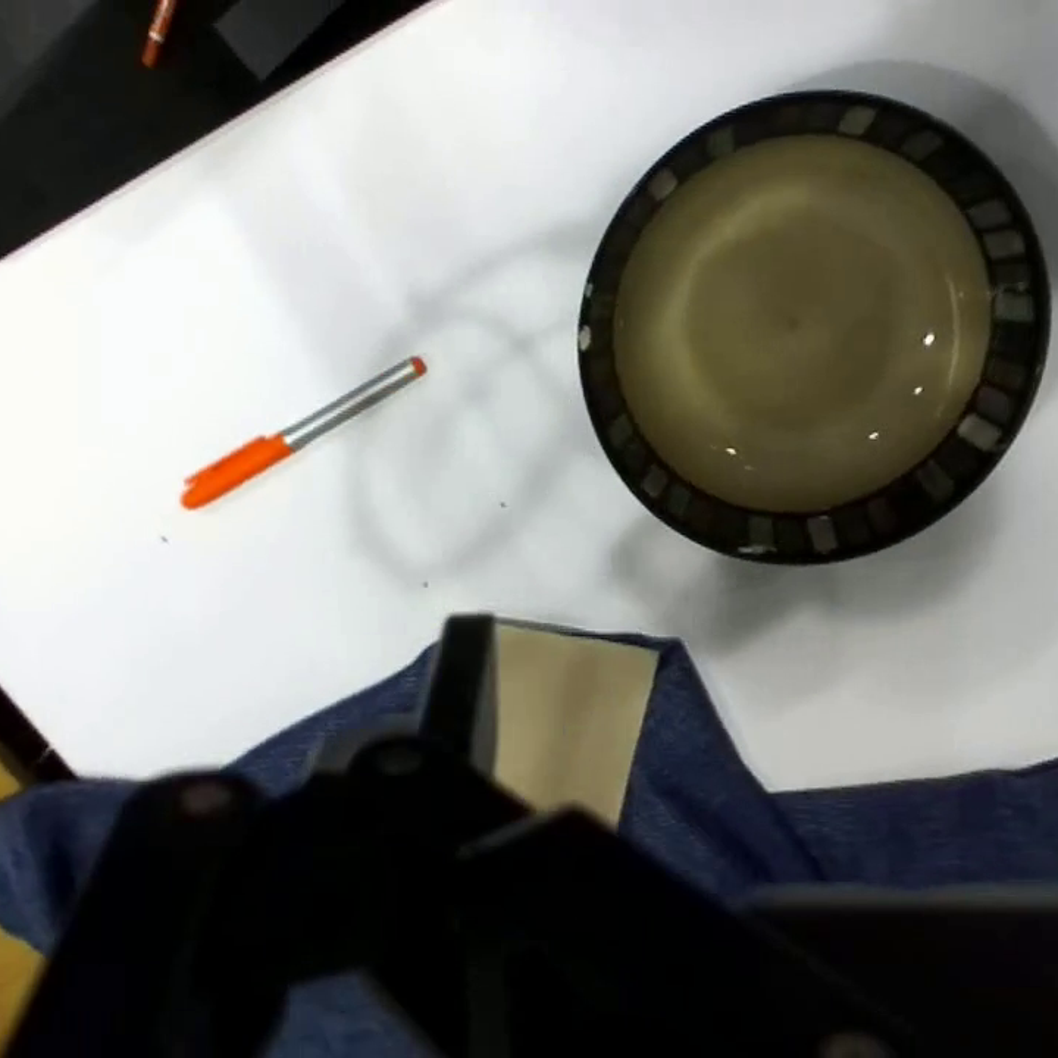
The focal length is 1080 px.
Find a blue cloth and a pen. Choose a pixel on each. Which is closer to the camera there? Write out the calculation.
Blue cloth: pixel (908, 830), depth ≈ 62.3 cm
Pen: pixel (304, 431), depth ≈ 51.8 cm
Depths: 51.8 < 62.3
Closer: pen
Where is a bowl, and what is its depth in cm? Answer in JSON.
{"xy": [800, 322], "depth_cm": 50.8}
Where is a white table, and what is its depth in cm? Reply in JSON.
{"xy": [219, 619], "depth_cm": 55.2}
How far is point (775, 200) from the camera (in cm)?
48.8
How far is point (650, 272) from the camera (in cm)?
48.1
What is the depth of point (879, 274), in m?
0.501
